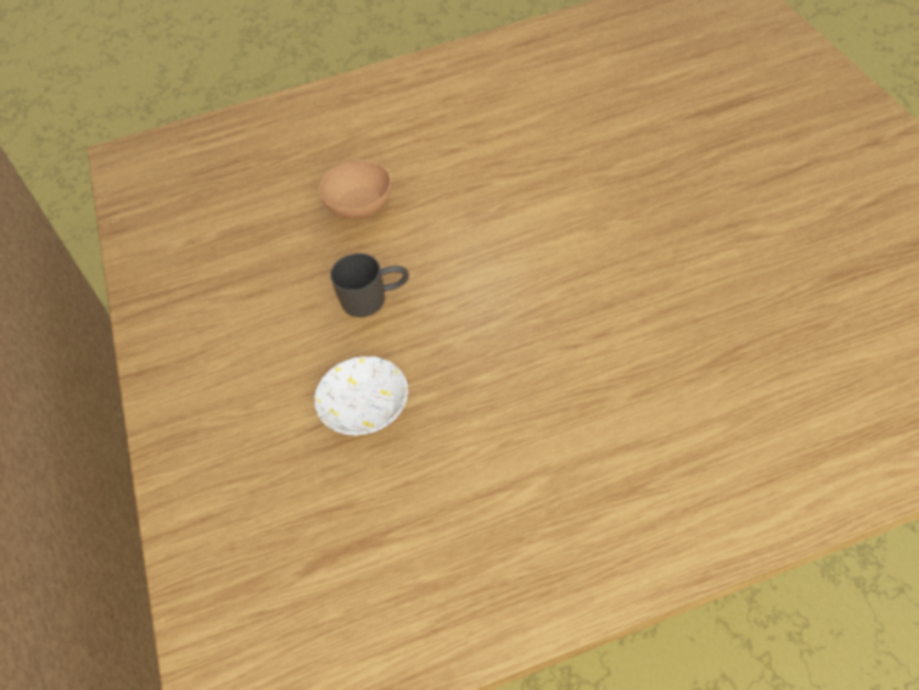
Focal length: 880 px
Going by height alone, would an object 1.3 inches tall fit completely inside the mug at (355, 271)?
yes
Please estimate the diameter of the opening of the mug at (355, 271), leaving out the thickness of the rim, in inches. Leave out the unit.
2.7
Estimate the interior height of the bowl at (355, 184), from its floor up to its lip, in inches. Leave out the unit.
1.5
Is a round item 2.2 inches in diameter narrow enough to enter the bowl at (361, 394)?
yes
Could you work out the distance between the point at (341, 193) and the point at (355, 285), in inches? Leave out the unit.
8.0
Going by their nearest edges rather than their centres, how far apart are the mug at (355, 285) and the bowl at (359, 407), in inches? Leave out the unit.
3.7
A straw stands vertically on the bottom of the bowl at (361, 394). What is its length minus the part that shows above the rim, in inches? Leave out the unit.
1.0
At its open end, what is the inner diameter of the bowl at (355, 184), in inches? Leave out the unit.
4.4
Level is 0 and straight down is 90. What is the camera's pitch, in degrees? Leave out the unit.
52
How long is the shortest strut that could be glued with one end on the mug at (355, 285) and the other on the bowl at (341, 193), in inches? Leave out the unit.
4.4
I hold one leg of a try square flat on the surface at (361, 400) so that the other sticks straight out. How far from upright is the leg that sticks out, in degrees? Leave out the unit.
0
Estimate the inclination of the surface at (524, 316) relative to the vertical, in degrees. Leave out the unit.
90
